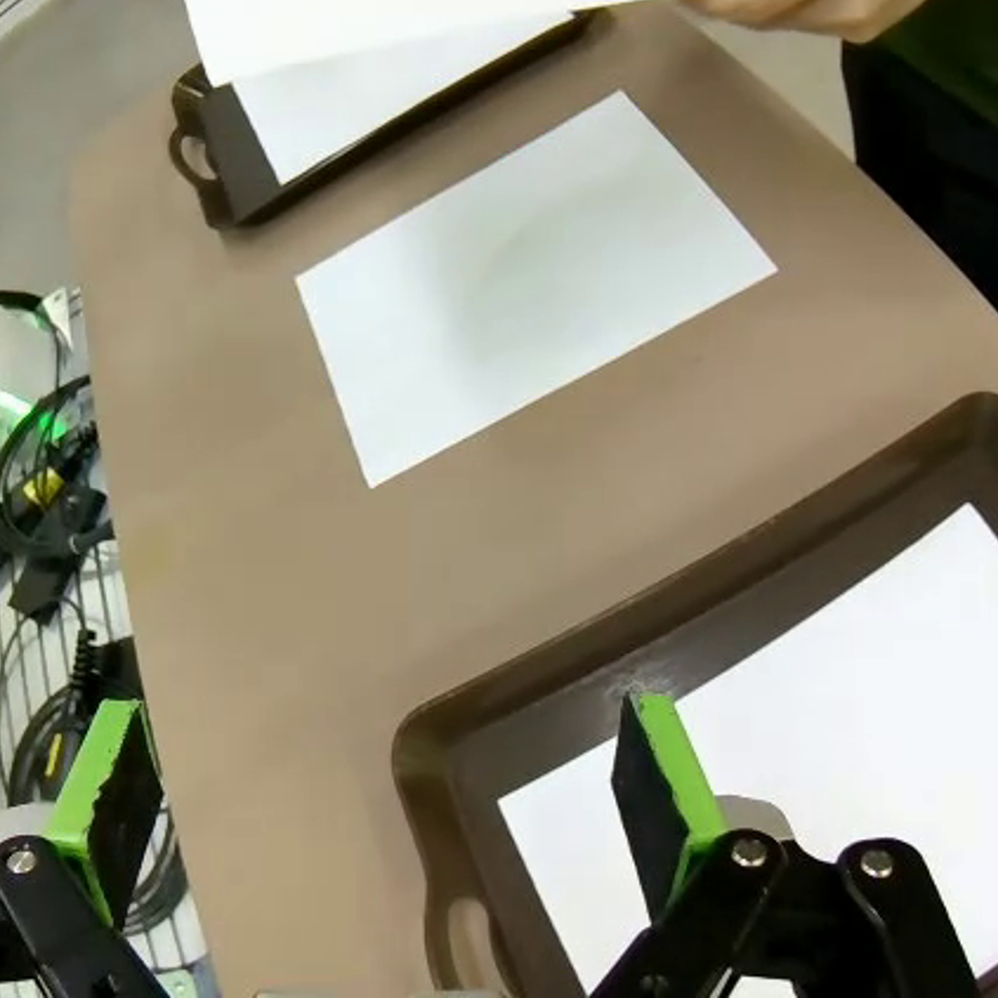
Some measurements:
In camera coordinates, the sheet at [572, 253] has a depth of 56.0 centimetres.
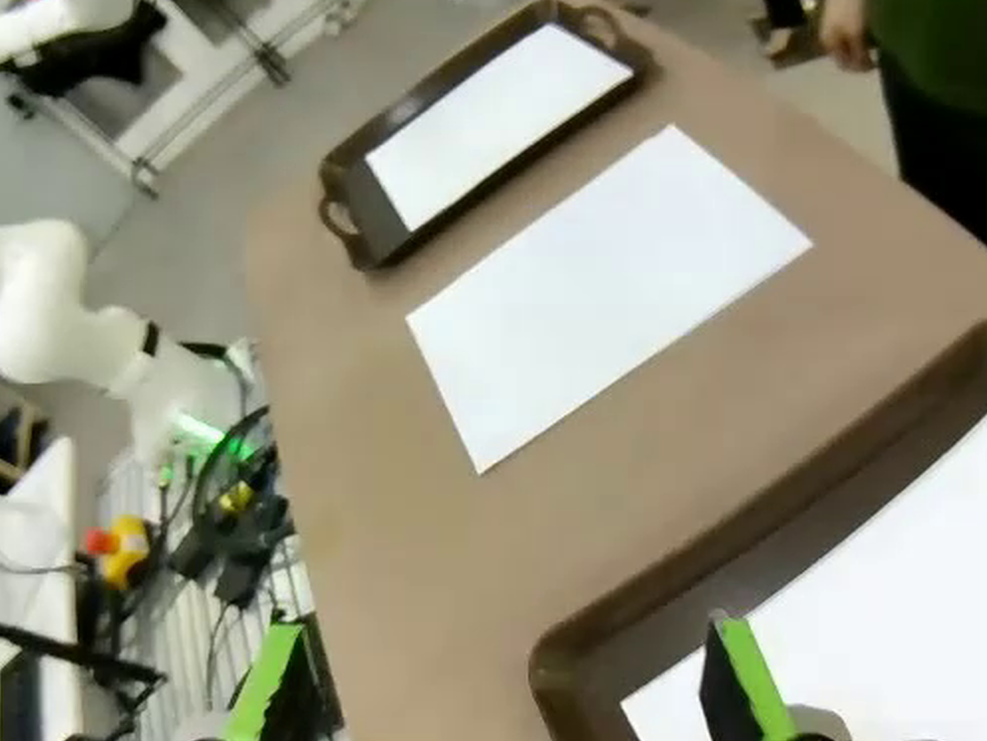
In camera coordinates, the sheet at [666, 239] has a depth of 57.8 centimetres.
